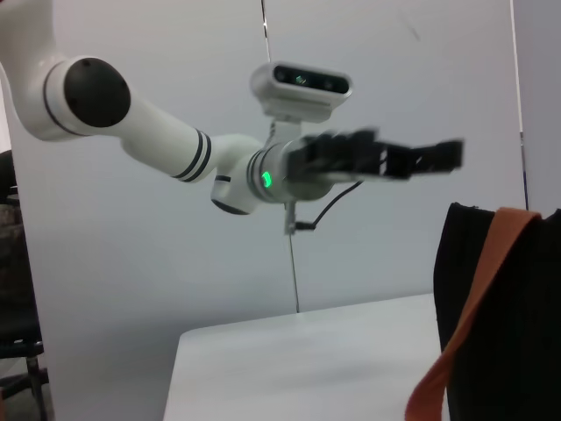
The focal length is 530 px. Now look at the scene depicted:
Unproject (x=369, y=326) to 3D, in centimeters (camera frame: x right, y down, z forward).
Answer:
(11.5, 16.0, 74.0)

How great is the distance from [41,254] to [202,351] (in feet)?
0.985

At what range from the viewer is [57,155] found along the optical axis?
2.634 ft

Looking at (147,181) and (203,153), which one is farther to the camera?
(147,181)

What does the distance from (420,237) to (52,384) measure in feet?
2.050

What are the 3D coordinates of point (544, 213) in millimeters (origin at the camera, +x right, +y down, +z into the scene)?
(436, 3, 905)

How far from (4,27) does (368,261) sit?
0.613 metres

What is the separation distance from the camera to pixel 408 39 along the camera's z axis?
2.839 ft

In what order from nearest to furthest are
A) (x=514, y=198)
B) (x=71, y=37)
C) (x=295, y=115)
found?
(x=295, y=115) < (x=71, y=37) < (x=514, y=198)

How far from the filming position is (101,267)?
0.820 metres

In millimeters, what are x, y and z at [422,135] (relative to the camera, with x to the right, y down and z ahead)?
(225, -126, 878)

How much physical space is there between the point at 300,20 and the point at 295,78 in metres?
0.410

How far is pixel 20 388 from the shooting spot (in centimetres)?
268.3

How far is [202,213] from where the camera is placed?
0.836 metres

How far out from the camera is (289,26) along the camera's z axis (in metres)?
0.837

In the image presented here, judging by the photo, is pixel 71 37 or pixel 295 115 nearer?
pixel 295 115

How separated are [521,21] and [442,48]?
5.62 inches

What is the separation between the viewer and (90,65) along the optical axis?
45.2 centimetres

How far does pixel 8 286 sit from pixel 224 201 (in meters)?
2.536

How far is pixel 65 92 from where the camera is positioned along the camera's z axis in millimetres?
444

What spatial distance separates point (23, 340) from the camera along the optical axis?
236.3 centimetres

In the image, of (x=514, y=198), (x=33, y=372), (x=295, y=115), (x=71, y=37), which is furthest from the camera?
(x=33, y=372)

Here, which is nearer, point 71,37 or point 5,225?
point 71,37
